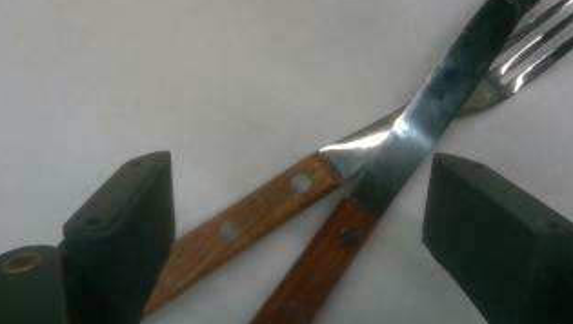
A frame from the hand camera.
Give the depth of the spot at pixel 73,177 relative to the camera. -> It's roughly 14.6 cm from the lens.
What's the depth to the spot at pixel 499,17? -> Estimated at 13.3 cm.
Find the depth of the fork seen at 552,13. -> Estimated at 14.1 cm.
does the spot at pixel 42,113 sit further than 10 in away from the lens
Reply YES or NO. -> NO.
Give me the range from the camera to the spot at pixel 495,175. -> 8.6 cm.
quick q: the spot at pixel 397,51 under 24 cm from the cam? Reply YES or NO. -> YES.
